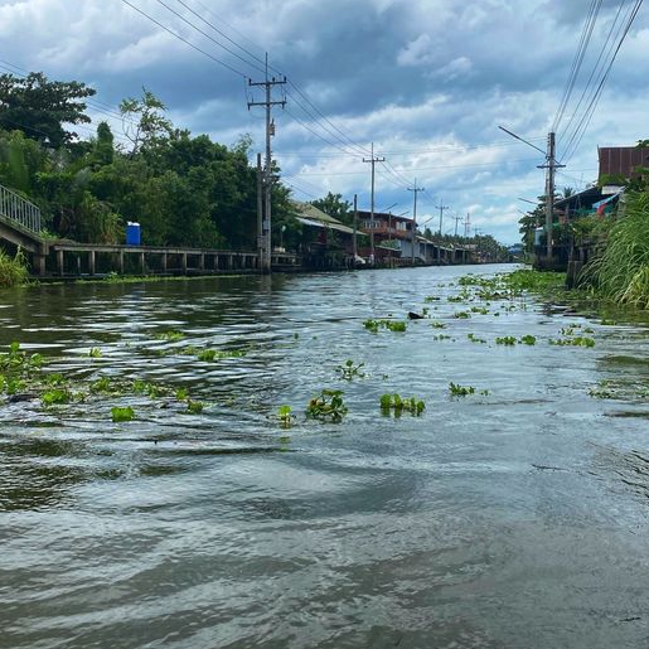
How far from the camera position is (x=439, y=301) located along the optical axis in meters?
18.8

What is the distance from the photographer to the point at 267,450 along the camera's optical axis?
13.5ft

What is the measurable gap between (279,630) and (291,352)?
248 inches

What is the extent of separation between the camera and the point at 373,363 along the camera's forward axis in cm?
750

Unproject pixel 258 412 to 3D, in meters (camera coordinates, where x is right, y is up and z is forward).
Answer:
(-0.47, -0.63, 5.10)

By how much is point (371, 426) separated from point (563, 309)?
11.3 metres

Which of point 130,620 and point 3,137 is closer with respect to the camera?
point 130,620

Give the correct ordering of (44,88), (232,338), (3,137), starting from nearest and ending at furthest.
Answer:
1. (232,338)
2. (3,137)
3. (44,88)

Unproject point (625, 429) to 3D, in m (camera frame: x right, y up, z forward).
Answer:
(1.90, -0.66, 4.59)

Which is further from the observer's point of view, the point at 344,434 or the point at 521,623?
the point at 344,434

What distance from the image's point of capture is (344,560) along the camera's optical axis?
8.63 ft

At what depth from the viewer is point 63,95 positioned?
138ft

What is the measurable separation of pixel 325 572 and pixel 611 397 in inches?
150

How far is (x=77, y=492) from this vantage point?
3.38 metres

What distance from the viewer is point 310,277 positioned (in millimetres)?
41269

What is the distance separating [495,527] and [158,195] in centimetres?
3601

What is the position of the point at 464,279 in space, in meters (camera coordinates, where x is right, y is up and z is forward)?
(6.70, 2.18, 34.56)

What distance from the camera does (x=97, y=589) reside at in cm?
242

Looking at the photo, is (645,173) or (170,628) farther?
(645,173)

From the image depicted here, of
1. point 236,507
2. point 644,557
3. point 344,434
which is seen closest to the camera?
point 644,557

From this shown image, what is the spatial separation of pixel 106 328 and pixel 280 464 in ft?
26.0

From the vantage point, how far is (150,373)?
268 inches

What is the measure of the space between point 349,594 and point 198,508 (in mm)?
1015
